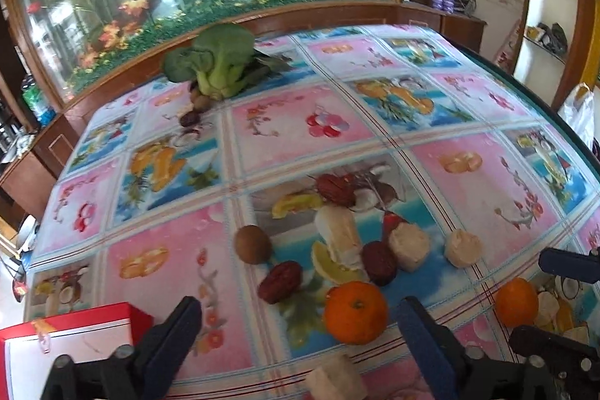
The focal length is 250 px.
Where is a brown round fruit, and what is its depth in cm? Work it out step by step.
Pixel: (252, 243)
Edge pixels: (247, 225), (257, 263)
Size in the image = sqrt((257 - 247)^2 + (263 - 225)^2) = 39 px
Actual size: about 2.3 cm
Distance from the camera = focal length * actual size / size in the image = 250 * 2.3 / 39 = 14.7 cm
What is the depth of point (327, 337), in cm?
13.0
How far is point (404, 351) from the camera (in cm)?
11.9
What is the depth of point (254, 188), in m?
0.19
